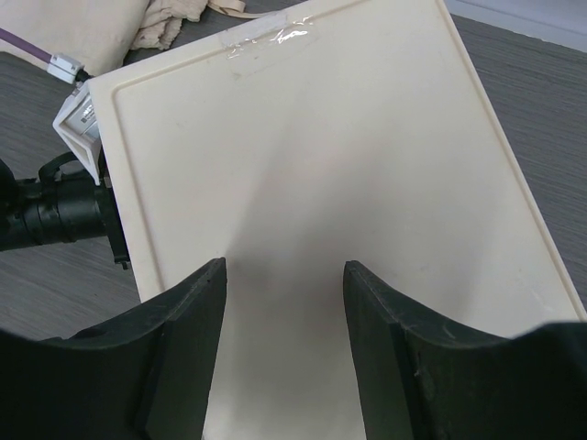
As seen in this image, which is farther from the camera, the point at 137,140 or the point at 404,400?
the point at 137,140

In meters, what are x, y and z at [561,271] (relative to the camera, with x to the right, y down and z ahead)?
(0.109, 0.019, 0.142)

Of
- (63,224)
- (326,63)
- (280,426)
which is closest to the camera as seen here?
(280,426)

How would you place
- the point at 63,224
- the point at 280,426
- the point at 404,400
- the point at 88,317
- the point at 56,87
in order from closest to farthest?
the point at 404,400 → the point at 280,426 → the point at 63,224 → the point at 88,317 → the point at 56,87

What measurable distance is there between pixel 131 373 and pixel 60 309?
16.58 inches

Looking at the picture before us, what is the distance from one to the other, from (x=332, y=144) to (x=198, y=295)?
0.298ft

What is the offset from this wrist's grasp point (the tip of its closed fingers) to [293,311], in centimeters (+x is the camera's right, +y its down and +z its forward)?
(0.4, 1.9, 0.2)

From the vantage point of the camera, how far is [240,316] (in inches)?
5.99

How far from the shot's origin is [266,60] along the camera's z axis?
167 millimetres

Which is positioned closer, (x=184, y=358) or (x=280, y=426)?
(x=184, y=358)

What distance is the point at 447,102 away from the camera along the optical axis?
0.516 ft

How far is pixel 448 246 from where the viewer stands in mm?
149

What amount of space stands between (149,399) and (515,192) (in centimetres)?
15.3

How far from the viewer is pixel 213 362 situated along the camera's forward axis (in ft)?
0.407

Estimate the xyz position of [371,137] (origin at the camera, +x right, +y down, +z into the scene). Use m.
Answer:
(0.037, -0.038, 0.159)

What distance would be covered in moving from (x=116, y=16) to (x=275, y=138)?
36.4 cm

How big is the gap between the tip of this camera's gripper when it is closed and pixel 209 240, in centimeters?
3.5

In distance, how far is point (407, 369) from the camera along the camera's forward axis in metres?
0.068

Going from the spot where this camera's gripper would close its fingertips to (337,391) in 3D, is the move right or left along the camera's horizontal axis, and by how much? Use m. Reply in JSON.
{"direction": "right", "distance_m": 0.022}

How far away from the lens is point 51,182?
28.9 cm

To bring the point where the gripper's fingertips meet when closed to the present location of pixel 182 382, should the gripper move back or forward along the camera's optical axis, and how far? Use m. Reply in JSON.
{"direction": "back", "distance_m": 0.059}

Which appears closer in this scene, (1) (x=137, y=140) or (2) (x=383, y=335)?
(2) (x=383, y=335)

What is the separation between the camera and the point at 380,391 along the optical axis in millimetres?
89

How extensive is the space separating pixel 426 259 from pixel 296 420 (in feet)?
0.275

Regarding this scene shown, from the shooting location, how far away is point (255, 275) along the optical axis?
0.154m

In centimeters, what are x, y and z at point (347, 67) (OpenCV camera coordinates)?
(2.7, -7.1, 16.3)

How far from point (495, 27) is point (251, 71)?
1.253 feet
